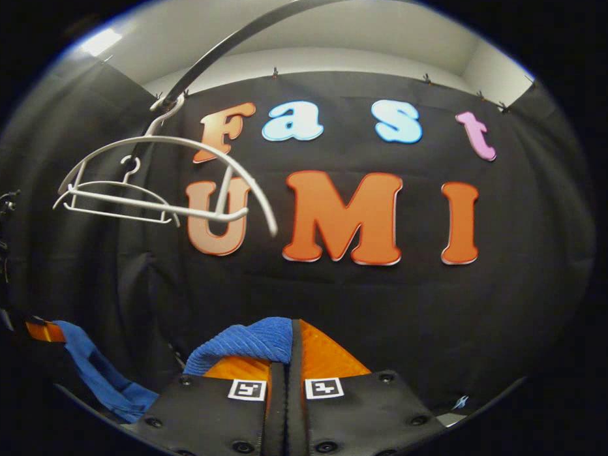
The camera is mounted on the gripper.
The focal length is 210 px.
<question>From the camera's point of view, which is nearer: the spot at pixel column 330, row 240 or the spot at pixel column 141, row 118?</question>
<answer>spot at pixel column 330, row 240</answer>
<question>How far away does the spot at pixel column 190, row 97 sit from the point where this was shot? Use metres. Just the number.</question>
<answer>0.841</answer>
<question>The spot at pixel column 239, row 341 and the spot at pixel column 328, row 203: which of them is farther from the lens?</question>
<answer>spot at pixel column 328, row 203</answer>
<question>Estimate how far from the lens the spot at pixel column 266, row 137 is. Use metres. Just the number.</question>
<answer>0.702</answer>
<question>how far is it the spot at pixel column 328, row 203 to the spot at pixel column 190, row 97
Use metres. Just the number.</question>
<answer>1.062</answer>
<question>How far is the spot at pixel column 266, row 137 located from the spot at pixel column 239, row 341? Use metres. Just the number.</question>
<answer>0.769</answer>
